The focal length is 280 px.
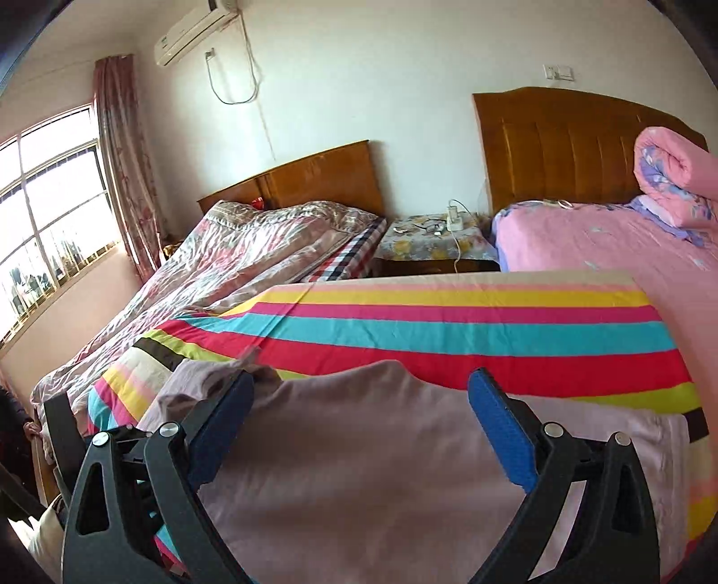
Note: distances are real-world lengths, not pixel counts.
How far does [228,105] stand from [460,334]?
6.795 feet

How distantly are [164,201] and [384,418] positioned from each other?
280.3cm

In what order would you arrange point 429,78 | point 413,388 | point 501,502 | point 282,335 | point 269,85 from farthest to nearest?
point 269,85
point 429,78
point 282,335
point 413,388
point 501,502

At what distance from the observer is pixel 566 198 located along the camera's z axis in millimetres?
1023

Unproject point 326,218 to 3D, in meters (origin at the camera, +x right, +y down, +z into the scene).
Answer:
(-0.191, -0.424, 1.450)

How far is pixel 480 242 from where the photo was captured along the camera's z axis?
44.11 inches

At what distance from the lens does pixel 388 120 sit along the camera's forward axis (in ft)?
4.225

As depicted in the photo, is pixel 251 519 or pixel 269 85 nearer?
pixel 251 519

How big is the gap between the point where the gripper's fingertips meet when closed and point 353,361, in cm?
26.3

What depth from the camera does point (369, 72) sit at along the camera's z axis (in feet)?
3.762

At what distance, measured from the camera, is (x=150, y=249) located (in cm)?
176.0

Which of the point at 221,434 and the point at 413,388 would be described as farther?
the point at 413,388

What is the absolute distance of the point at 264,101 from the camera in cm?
138.6

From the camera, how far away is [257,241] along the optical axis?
146.5 cm

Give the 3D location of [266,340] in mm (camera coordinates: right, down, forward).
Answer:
(-172, 78, 480)

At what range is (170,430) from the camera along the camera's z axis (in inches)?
2.44

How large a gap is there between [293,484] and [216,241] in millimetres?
1705

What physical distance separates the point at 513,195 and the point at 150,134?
3029mm

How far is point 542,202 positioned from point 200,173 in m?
2.377

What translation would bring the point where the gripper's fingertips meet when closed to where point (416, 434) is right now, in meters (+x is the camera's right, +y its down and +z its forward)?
(0.055, 0.103, 0.125)

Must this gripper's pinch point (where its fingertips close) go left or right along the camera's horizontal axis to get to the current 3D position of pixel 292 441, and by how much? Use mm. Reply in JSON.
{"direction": "left", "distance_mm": 73}

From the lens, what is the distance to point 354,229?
1.423 m

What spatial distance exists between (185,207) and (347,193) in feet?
5.328

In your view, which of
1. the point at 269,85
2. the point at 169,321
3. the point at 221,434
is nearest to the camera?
the point at 221,434

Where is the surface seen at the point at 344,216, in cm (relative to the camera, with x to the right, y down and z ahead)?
(-9.2, -44.7, 149.0)

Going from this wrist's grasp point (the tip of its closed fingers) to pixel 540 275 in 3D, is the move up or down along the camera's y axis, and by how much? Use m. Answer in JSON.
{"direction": "up", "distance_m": 0.076}

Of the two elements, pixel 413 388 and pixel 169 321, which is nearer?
pixel 413 388
